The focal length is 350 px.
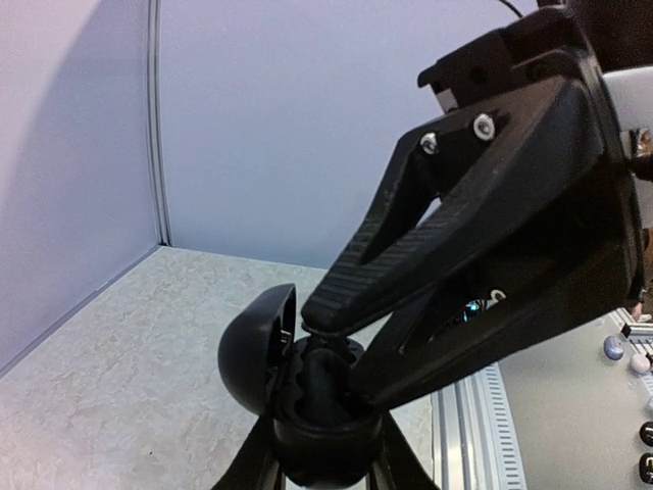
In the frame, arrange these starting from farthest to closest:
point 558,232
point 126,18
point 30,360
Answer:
point 126,18
point 30,360
point 558,232

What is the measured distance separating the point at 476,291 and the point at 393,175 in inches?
1.89

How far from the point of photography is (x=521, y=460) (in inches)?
13.87

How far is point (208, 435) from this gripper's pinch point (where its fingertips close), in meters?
0.399

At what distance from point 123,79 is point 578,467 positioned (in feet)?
3.843

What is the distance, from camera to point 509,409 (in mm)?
440

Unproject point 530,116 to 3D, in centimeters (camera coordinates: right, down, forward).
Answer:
(4.5, -2.7, 6.3)

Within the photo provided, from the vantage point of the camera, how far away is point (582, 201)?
7.6cm

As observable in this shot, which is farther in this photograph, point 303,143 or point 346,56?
point 303,143

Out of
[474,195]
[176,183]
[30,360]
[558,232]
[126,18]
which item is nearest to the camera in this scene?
[474,195]

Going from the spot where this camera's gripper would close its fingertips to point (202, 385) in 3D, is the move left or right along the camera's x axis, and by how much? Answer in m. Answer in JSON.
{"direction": "left", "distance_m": 0.185}

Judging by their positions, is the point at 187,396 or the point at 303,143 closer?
the point at 187,396

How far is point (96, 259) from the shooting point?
0.704 m

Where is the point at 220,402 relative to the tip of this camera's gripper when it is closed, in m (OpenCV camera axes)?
(-0.150, 0.184, 0.360)

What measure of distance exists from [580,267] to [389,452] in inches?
2.52

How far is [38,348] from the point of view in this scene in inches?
18.93

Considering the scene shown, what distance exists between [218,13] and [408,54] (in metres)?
0.469

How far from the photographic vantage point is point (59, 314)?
587 mm

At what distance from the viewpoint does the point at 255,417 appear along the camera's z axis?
43.6 cm

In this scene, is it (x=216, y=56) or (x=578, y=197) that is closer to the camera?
(x=578, y=197)

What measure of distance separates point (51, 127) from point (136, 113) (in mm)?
284

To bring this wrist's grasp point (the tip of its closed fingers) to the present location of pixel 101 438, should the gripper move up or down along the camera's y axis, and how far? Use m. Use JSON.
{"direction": "down", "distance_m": 0.220}

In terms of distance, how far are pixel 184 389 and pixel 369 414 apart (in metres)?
0.493

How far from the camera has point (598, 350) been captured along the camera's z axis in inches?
21.30

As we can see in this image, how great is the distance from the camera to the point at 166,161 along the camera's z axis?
2.903 feet

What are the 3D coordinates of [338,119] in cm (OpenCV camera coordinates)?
(3.3, -27.3, 76.0)

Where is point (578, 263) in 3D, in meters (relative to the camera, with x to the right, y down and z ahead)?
(0.066, 0.006, 0.073)
